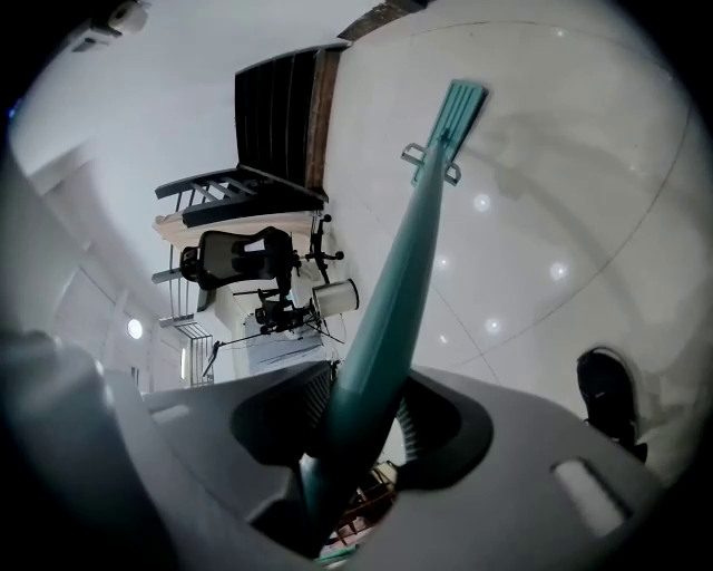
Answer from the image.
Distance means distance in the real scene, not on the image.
The distance of point (357, 233) from point (225, 307) is about 3.837m.
The distance of point (323, 235) from point (203, 253) is about 0.975m.
Given point (203, 253) and point (323, 235), the farther one from the lens is point (323, 235).
The distance between the lens and point (350, 183) is 0.832m.
